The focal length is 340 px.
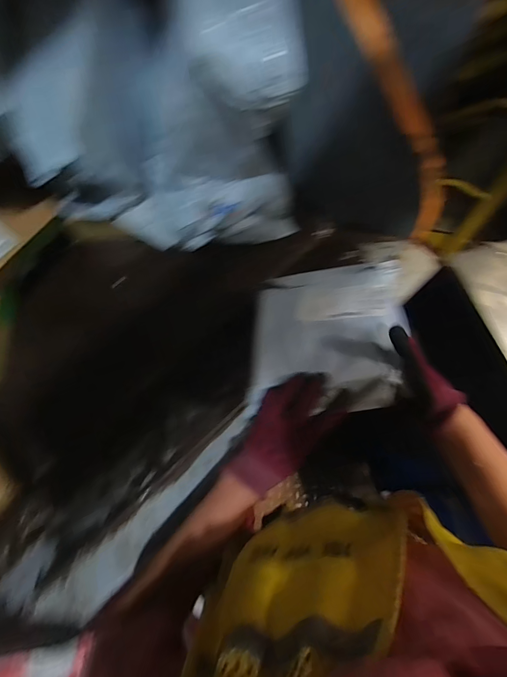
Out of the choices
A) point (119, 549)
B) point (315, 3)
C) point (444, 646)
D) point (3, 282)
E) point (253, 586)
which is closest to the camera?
point (444, 646)

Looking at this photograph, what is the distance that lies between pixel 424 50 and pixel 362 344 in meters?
1.211

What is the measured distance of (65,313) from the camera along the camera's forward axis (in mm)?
678

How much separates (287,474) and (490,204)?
5.004ft

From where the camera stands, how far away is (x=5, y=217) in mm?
583

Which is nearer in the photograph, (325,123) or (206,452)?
(206,452)

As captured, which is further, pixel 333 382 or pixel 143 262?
pixel 143 262

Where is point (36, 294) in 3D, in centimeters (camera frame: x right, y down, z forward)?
(-42.7, -8.6, 66.7)

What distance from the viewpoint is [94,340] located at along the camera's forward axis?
2.235ft

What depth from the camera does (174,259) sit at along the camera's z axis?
2.453 feet

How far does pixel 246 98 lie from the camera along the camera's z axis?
0.427 meters

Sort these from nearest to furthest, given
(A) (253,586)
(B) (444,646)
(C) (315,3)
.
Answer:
(B) (444,646) < (A) (253,586) < (C) (315,3)

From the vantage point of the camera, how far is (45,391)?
0.621 m

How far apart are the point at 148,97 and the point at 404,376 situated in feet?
2.059

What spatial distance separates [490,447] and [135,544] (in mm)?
473

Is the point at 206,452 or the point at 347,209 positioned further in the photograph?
the point at 347,209

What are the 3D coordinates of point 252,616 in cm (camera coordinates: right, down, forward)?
(-0.1, 20.6, 25.1)

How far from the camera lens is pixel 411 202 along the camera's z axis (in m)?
0.627

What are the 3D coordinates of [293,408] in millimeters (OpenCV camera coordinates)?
(50, 87, 425)

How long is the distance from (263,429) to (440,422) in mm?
214

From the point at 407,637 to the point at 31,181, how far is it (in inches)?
25.25

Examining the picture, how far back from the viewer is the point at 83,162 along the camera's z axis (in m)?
0.502

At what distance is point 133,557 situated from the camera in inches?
18.34
